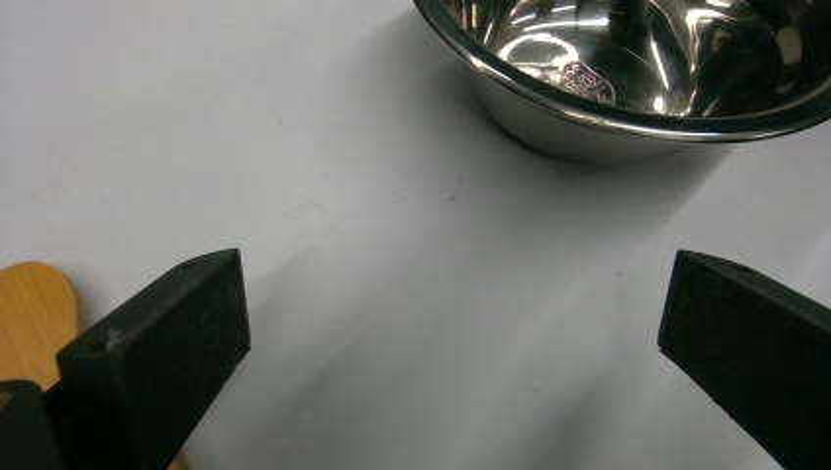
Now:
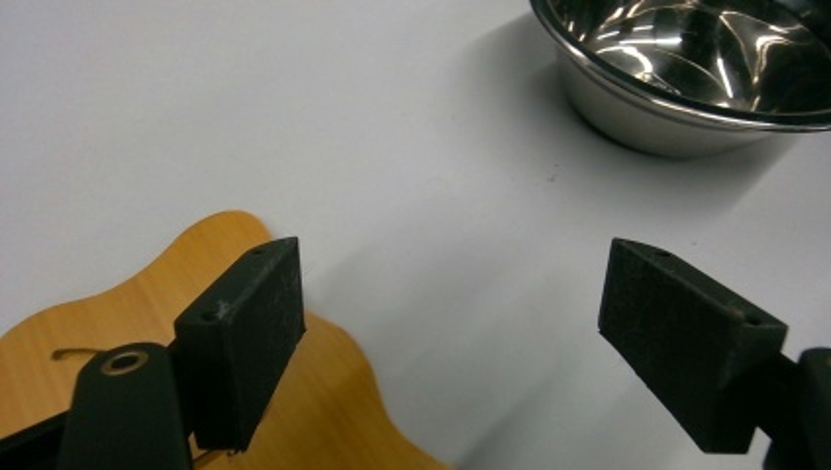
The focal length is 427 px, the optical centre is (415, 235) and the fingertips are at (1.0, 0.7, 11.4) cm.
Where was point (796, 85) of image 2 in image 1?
[737, 72]
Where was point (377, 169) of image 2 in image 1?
[237, 194]
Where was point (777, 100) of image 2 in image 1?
[715, 94]
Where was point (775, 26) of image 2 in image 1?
[711, 2]
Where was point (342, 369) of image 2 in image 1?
out of view
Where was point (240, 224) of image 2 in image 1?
[34, 281]
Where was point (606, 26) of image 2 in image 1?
[519, 9]
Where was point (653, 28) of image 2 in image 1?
[575, 8]
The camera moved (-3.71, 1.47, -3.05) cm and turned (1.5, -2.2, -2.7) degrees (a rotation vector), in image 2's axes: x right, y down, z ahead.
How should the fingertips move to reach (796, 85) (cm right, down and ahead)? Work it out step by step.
In image 1: (737, 72)
Lens distortion: small
With the camera's turn undone = (737, 72) rotated by (-1.5, 2.2, 2.7) degrees = (768, 96)
Shift in x = 768 - 796 = -28 px
Pixels from centre = 768 - 415 = 353 px
Depth = (focal length * move right - pixels from centre * move ahead) / shift = (427 * (-3.71) - 353 * (-3.05)) / (-28) = (-1584.17 - (-1076.65)) / (-28) = -507.52 / (-28) = 18.1 cm
Right of the camera ≈ 16.3 cm
Down from the camera ≈ -6.5 cm
Offset = (right, down, depth) - fingertips = (16.3, -6.5, 18.1) - (1.0, 0.7, 11.4) = (15.3, -7.2, 6.7) cm
Between the fingers? no
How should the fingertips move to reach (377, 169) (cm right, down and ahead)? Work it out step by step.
In image 1: (237, 194)
Lens distortion: small
With the camera's turn undone = (237, 194) rotated by (-1.5, 2.2, 2.7) degrees = (258, 198)
Shift in x = 258 - 377 = -119 px
Pixels from centre = 258 - 415 = -157 px
Depth = (focal length * move right - pixels from centre * move ahead) / shift = (427 * (-3.71) - (-157) * (-3.05)) / (-119) = (-1584.17 - 478.85) / (-119) = -2063.02 / (-119) = 17.3 cm
Right of the camera = (x - centre x) * depth / focal length = (377 - 415) * 17.3 / 427 = -1.5 cm
Down from the camera = (y - centre y) * depth / focal length = (169 - 235) * 17.3 / 427 = -2.7 cm
Offset = (right, down, depth) - fingertips = (-1.5, -2.7, 17.3) - (1.0, 0.7, 11.4) = (-2.5, -3.4, 5.9) cm
Between the fingers? no
